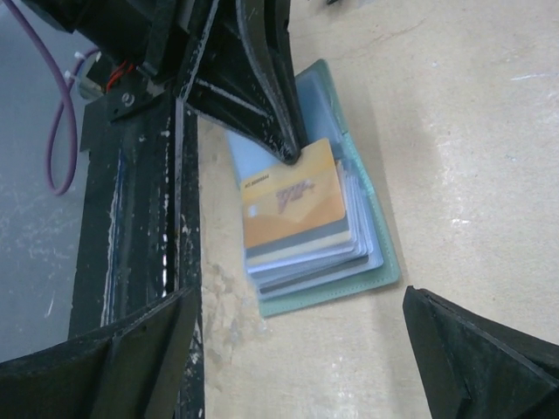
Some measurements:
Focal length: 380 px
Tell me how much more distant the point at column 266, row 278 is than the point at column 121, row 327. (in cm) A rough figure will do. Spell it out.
Sixteen centimetres.
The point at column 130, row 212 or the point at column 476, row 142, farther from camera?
The point at column 130, row 212.
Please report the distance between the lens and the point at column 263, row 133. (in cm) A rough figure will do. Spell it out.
Twenty-five centimetres.
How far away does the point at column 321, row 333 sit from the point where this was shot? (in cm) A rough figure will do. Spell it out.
Twenty-five centimetres.
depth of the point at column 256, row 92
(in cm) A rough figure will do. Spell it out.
Twenty-three centimetres.
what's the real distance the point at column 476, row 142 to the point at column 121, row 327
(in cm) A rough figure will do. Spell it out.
Twenty-three centimetres.
